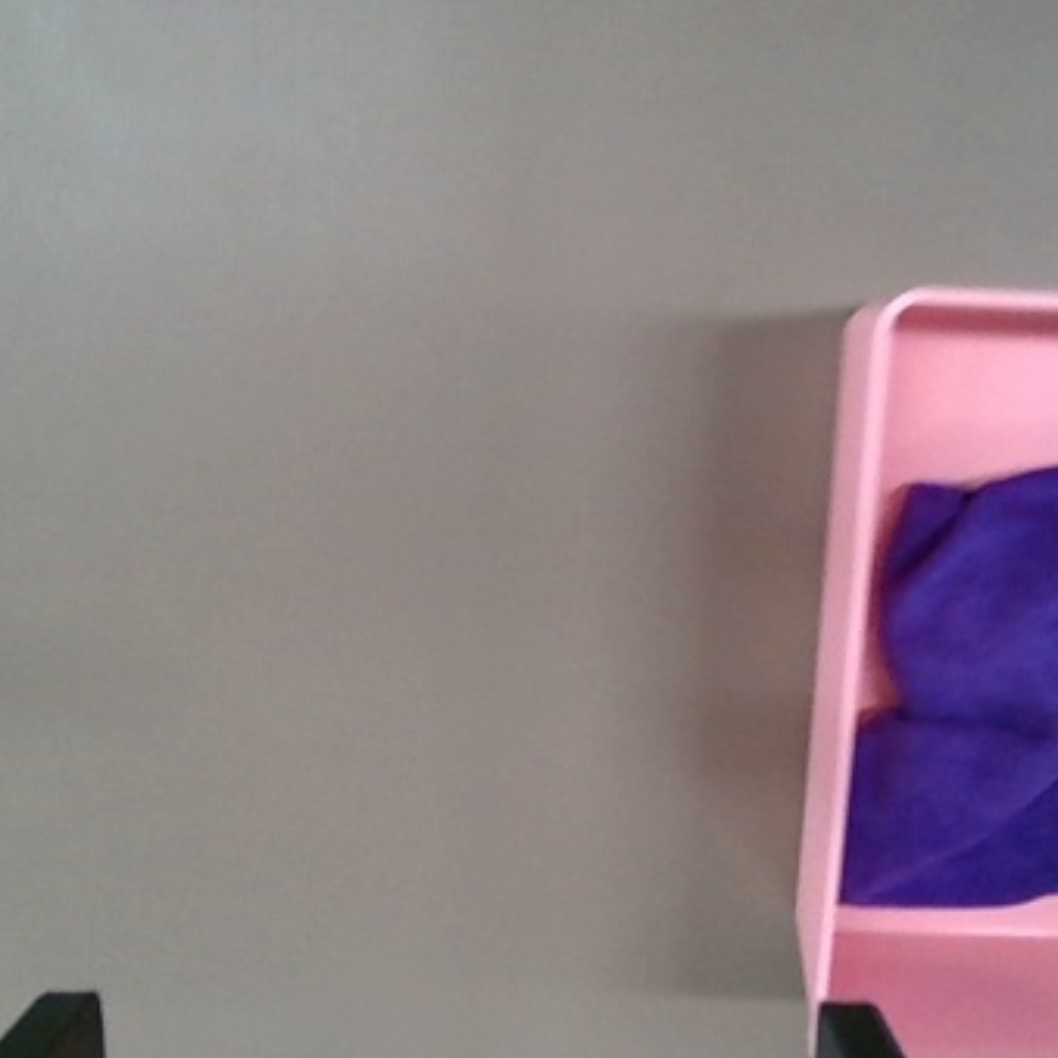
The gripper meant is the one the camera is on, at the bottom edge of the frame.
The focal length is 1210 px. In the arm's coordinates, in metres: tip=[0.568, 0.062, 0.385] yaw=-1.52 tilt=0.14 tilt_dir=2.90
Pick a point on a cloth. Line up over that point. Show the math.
Cloth: at (1043, 675)
Where the gripper would land: (553, 500)
Error right in the picture ≈ 0.214 m
Error up in the picture ≈ -0.073 m
Picture right, in the arm's axes = (cos(yaw), sin(yaw)) = (cos(-1.52), sin(-1.52)) = (0.051, -0.999)
Picture up, in the arm's axes = (-sin(yaw), cos(yaw)) = (0.999, 0.051)
Move = error right × picture right + error up × picture up = 0.214 × (0.051, -0.999) + (-0.073) × (0.999, 0.051) = (-0.062, -0.218) m
Target = tip + move = (0.568, 0.062) + (-0.062, -0.218) = (0.506, -0.156) m
Length of the move = √((-0.062)² + (-0.218)²) = 0.227 m
Lined up already (within 0.02 m)? 0.227 ≥ 0.02, so no
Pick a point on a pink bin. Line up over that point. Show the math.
Pink bin: at (834, 650)
Where the gripper would land: (553, 500)
Error right in the picture ≈ 0.117 m
Error up in the picture ≈ -0.054 m
Picture right, in the arm's axes = (cos(yaw), sin(yaw)) = (cos(-1.52), sin(-1.52)) = (0.051, -0.999)
Picture up, in the arm's axes = (-sin(yaw), cos(yaw)) = (0.999, 0.051)
Move = error right × picture right + error up × picture up = 0.117 × (0.051, -0.999) + (-0.054) × (0.999, 0.051) = (-0.048, -0.120) m
Target = tip + move = (0.568, 0.062) + (-0.048, -0.120) = (0.520, -0.058) m
Length of the move = √((-0.048)² + (-0.120)²) = 0.129 m
Lined up already (within 0.02 m)? 0.129 ≥ 0.02, so no
